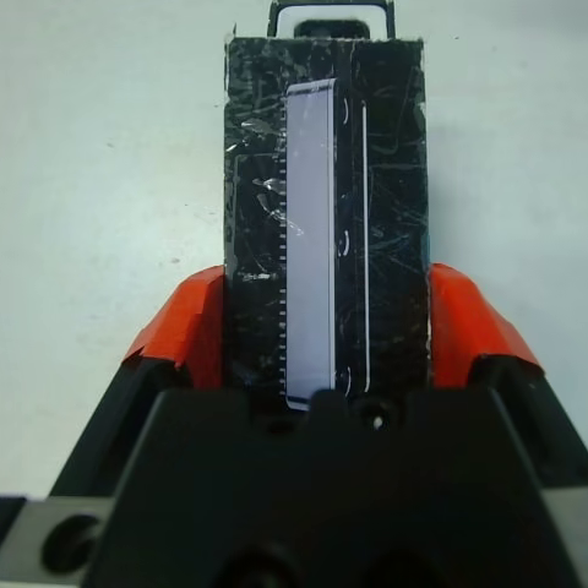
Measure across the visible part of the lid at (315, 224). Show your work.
Actual span ≈ 6.1 cm
Endpoints: (226, 224), (428, 224)
Span in the image = 428 - 226 = 202 px
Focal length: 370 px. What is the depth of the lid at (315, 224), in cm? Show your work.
Depth = focal length · actual span / span in the image = 370 · 6.1 / 202 = 11.2 cm
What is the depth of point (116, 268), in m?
0.170
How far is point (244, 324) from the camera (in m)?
0.109
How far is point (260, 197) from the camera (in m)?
0.112
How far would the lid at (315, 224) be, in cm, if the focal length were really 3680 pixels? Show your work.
Depth = focal length · actual span / span in the image = 3680 · 6.1 / 202 = 111.1 cm
